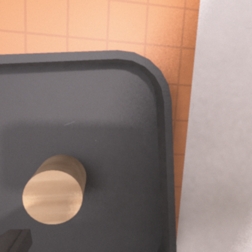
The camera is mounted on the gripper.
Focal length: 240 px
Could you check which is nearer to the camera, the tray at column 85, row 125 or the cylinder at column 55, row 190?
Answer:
the cylinder
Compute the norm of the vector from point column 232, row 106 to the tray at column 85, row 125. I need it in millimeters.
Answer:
107 millimeters
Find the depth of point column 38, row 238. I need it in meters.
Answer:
0.174 meters
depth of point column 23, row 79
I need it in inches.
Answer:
6.1 inches
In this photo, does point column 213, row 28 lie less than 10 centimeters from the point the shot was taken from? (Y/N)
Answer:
N
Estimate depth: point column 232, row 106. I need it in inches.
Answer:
6.9 inches
